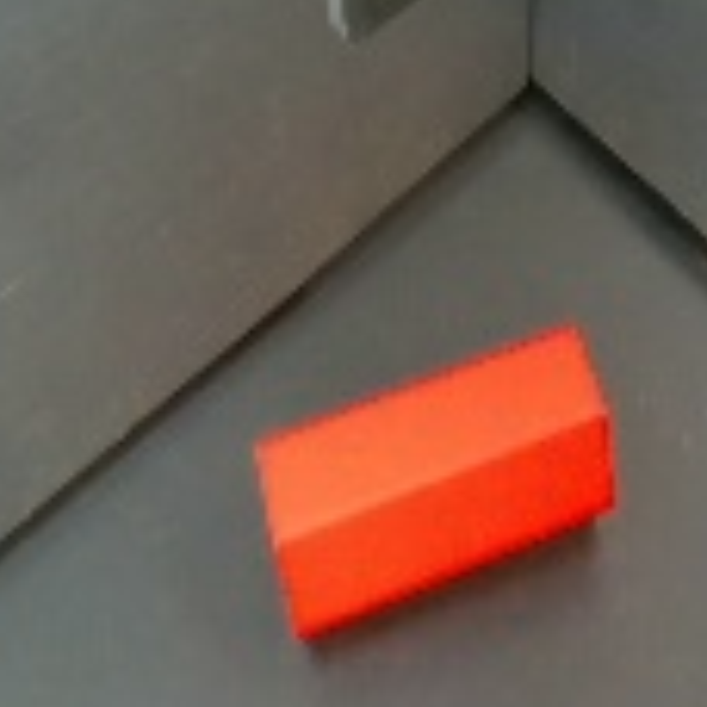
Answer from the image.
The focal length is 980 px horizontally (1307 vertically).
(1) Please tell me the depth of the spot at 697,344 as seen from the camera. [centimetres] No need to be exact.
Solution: 34 cm
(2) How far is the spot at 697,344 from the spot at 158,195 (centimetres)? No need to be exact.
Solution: 19 cm
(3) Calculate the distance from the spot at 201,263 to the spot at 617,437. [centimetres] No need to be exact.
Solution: 15 cm
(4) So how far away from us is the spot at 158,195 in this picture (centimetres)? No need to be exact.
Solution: 35 cm
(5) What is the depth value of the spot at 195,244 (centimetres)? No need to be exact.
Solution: 35 cm
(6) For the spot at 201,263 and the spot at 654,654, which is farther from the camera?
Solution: the spot at 201,263
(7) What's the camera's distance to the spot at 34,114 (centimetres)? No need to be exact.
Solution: 33 cm
